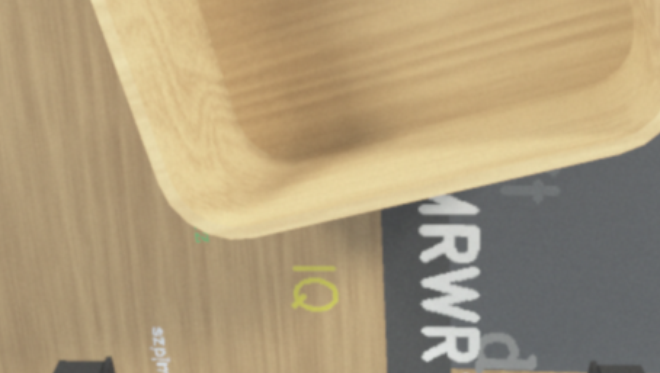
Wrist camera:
Question: Find the distance between the bin near x=372, y=9 and the camera.
Answer: ~27.2 centimetres

Question: what is distance of the surface at x=275, y=304 to the camera
Answer: ~31.3 centimetres

Question: Need depth of the surface at x=86, y=124 from the camera.
Answer: ~30.4 centimetres

Question: Based on this photo, what's the distance between the surface at x=275, y=304 and the bin near x=372, y=9?
Answer: ~10.9 centimetres

Question: how far away is the surface at x=76, y=15 from the camera in this shot
Answer: ~29.2 centimetres

Question: Looking at this photo, what's the depth of the surface at x=195, y=320?
Answer: ~32.1 centimetres

Question: Which of these is closer to the viewer: the surface at x=134, y=84 or the surface at x=499, y=66?
Answer: The surface at x=134, y=84

Question: Find the distance between the surface at x=326, y=288 and the camera.
Answer: ~30.8 centimetres

